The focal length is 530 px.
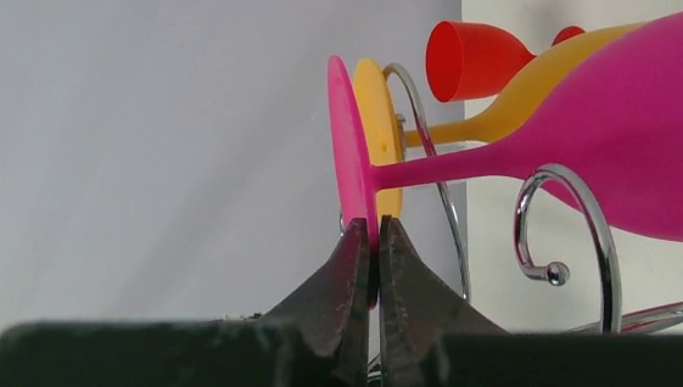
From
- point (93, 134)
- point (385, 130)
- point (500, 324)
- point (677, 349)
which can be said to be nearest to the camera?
point (677, 349)

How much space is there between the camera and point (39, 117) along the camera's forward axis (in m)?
0.703

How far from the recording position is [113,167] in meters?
0.736

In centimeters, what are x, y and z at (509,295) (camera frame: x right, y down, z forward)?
(24.9, 14.9, 76.6)

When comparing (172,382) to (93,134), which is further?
(93,134)

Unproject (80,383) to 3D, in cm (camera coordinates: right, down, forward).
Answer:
(-1.5, 1.1, 3.3)

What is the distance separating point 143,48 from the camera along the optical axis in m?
0.721

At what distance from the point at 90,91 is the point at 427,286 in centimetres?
72.6

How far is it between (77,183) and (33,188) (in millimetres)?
51

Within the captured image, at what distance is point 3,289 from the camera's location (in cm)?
72.7

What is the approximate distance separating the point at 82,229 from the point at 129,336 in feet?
2.561

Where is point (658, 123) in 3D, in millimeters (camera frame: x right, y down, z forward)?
(86, -19, 134)

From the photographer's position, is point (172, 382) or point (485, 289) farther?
point (485, 289)

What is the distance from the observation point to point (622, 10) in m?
0.498

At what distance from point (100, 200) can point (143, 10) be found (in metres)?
0.263

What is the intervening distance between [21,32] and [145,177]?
235 mm

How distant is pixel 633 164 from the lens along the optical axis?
5.42 inches

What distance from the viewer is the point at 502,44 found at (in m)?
0.520

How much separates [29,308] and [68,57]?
13.25 inches

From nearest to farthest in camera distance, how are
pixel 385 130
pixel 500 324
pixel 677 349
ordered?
pixel 677 349 → pixel 385 130 → pixel 500 324

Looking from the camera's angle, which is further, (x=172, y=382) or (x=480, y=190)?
(x=480, y=190)

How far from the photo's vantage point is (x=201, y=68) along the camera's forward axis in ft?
2.439

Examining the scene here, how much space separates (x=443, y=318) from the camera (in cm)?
7.8
